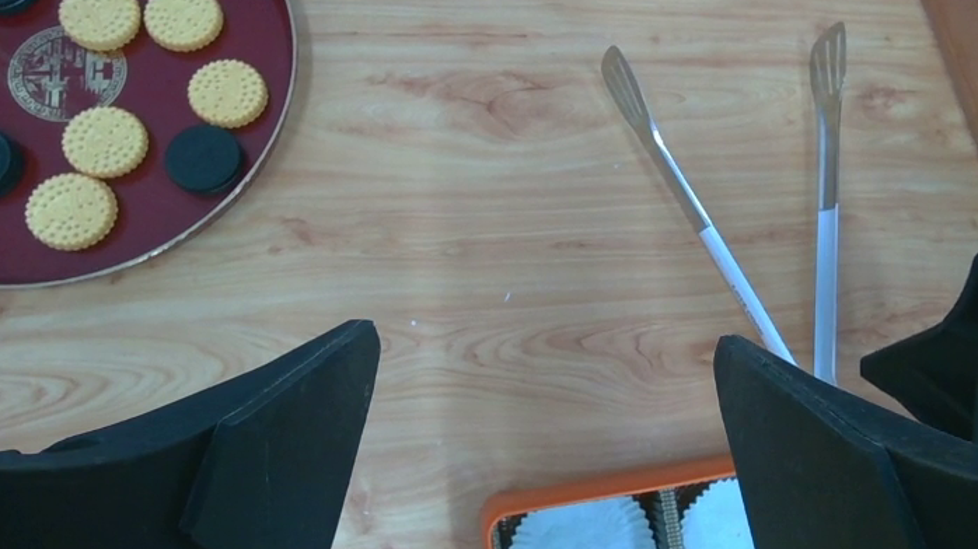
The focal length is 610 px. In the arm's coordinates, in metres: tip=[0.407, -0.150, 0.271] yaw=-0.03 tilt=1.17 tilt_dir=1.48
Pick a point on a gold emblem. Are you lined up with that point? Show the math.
Gold emblem: pixel (66, 77)
Where the gripper would land if lowered vertically: (493, 405)
Error right in the picture ~ -0.292 m
Error up in the picture ~ 0.203 m
Picture right, in the arm's axes = (cos(yaw), sin(yaw)) = (cos(-0.03), sin(-0.03)) = (1.000, -0.030)
Picture up, in the arm's axes = (-sin(yaw), cos(yaw)) = (0.030, 1.000)
Move = error right * picture right + error up * picture up = -0.292 * (1.000, -0.030) + 0.203 * (0.030, 1.000) = (-0.286, 0.212) m
Goal = tip + move = (0.407, -0.150) + (-0.286, 0.212) = (0.121, 0.062) m
Distance to move = sqrt((-0.286)**2 + 0.212**2) = 0.356 m
Lined up (within 0.02 m)? 0.356 >= 0.02, so no
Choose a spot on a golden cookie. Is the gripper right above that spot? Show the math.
Golden cookie: pixel (70, 210)
Where the gripper would land if lowered vertically: (493, 405)
Error right in the picture ~ -0.265 m
Error up in the picture ~ 0.108 m
Picture right, in the arm's axes = (cos(yaw), sin(yaw)) = (cos(-0.03), sin(-0.03)) = (1.000, -0.030)
Picture up, in the arm's axes = (-sin(yaw), cos(yaw)) = (0.030, 1.000)
Move = error right * picture right + error up * picture up = -0.265 * (1.000, -0.030) + 0.108 * (0.030, 1.000) = (-0.262, 0.116) m
Goal = tip + move = (0.407, -0.150) + (-0.262, 0.116) = (0.145, -0.034) m
Distance to move = sqrt((-0.262)**2 + 0.116**2) = 0.287 m
Lined up (within 0.02 m)? 0.287 >= 0.02, so no
